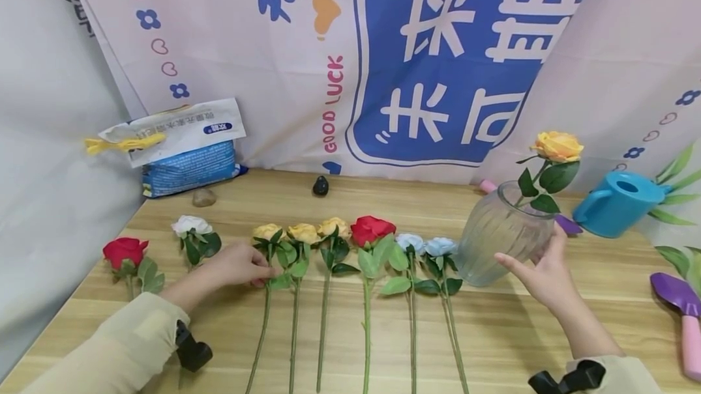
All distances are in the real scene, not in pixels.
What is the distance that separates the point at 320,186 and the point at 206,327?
1.104ft

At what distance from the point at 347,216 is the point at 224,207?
0.770 ft

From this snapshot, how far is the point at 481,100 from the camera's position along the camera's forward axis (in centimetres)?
54.8

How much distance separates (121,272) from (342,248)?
1.080 ft

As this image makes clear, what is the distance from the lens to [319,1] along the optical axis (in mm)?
429

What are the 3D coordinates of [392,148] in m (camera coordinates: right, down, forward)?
(0.090, -0.118, 0.675)

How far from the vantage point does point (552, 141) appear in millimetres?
389

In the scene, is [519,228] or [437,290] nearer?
[519,228]

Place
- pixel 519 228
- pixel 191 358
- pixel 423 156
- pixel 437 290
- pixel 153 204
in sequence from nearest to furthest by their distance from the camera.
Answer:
pixel 191 358 → pixel 519 228 → pixel 437 290 → pixel 153 204 → pixel 423 156

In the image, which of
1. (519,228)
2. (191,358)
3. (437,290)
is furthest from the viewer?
(437,290)

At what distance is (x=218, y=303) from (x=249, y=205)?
210 millimetres

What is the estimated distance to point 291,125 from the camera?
1.968 ft

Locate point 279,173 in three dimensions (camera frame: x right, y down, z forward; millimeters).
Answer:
(-160, -60, 702)

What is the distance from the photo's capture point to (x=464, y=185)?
0.732 m

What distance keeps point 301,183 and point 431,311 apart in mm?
374

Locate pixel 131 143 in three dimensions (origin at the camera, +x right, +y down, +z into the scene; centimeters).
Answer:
(-35.6, -9.8, 50.5)

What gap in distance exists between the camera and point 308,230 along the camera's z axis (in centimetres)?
52.5

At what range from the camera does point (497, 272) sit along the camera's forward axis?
471mm

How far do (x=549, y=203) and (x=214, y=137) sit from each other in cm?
55.9

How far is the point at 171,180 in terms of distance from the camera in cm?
57.1

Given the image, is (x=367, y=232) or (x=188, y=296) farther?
(x=367, y=232)

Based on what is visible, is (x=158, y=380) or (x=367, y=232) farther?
(x=367, y=232)

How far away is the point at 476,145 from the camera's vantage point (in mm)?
630
